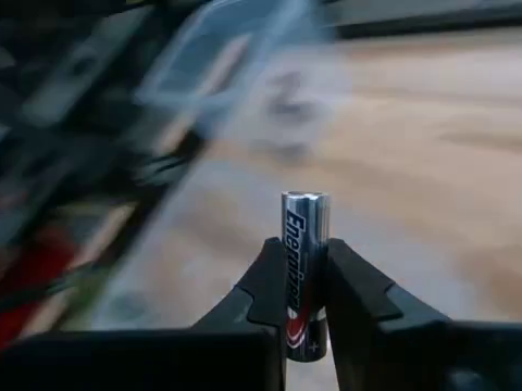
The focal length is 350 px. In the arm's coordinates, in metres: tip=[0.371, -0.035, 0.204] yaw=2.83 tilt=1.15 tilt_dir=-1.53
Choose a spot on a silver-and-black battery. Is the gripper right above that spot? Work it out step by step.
Silver-and-black battery: pixel (306, 232)
Going straight down, the gripper lands at: (305, 256)
Gap right in the image ≈ 0.008 m
Gap up in the image ≈ -0.002 m
Image right, in the arm's axes = (cos(yaw), sin(yaw)) = (cos(2.83), sin(2.83)) = (-0.952, 0.307)
Image up, in the arm's axes = (-sin(yaw), cos(yaw)) = (-0.307, -0.952)
Move = gap right · image right + gap up · image up = 0.008 · (-0.952, 0.307) + (-0.002) · (-0.307, -0.952) = (-0.007, 0.004) m
Goal = tip + move = (0.371, -0.035) + (-0.007, 0.004) = (0.364, -0.031) m
Distance to move = √((-0.007)² + 0.004²) = 0.008 m
Lined up (within 0.02 m)? 0.008 < 0.02, so yes
